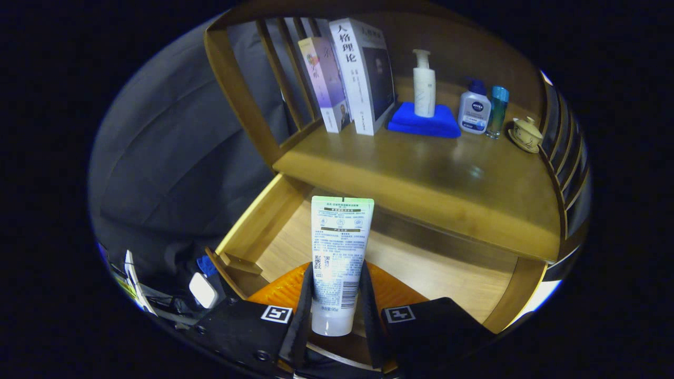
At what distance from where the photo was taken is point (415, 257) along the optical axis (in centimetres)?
24.4

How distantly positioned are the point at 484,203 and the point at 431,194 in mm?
76

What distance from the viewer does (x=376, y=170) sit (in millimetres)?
229

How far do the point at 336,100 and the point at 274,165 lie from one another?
0.171 metres

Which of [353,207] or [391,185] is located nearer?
[353,207]

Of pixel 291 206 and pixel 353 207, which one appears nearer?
pixel 353 207

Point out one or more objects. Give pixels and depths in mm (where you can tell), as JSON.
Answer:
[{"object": "countertop", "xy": [421, 173], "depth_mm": 212}, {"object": "small lidded cup", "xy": [526, 133]}, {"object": "white tube", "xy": [339, 253], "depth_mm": 111}, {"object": "pump bottle", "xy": [424, 84], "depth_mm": 224}, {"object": "blue cloth", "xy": [424, 120], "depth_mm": 260}, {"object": "open drawer", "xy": [421, 268], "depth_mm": 230}]

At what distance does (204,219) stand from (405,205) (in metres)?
0.810

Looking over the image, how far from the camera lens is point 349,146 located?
27.5 centimetres

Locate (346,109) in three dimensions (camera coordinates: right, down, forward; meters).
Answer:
(0.009, -0.191, 0.290)

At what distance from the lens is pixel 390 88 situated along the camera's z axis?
0.892ft

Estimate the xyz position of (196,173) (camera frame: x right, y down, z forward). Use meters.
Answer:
(-0.578, -0.102, 0.499)

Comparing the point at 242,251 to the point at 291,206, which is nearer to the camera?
the point at 242,251

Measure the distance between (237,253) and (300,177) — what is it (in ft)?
0.619

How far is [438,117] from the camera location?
0.882 feet

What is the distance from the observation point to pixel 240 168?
67.7 centimetres

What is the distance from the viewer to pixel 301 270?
0.124 m

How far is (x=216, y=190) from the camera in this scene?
0.610m
